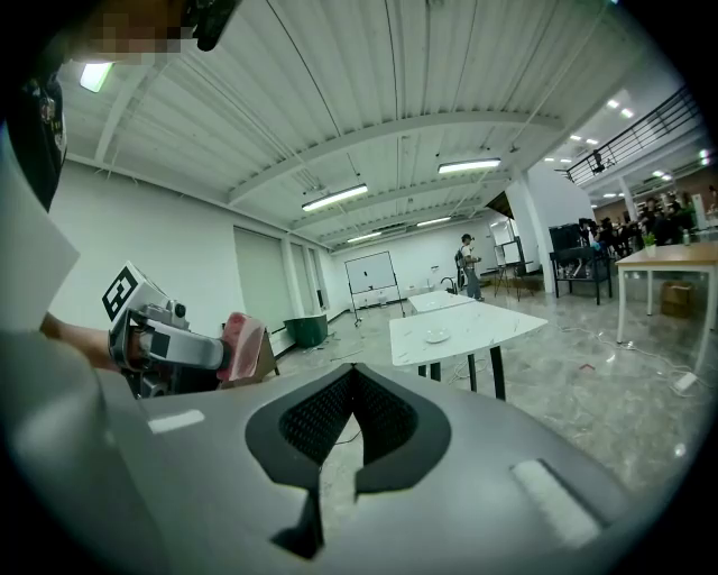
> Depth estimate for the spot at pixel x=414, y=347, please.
Roughly 2.4 ft.
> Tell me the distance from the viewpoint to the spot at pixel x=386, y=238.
Close to 17.1 ft.
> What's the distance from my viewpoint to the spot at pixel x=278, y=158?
Roughly 6.2 ft from the viewpoint.
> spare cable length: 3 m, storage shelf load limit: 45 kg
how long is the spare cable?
the spare cable is 3 m long.
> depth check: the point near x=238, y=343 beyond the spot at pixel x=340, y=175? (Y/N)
N.
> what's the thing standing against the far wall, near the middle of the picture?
it's a whiteboard on a stand with thin legs.
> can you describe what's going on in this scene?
it's a big, bright indoor space with white walls, long ceiling lights and a shiny grey floor, seen from above a gripper with black fingers. someone on the left is holding another device with a reddish object at its end, and there are white tables ahead with a person standing behind them. on the right there's a wooden-topped table and a busier area in the background.
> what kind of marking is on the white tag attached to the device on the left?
a black and white square code, like a fiducial marker
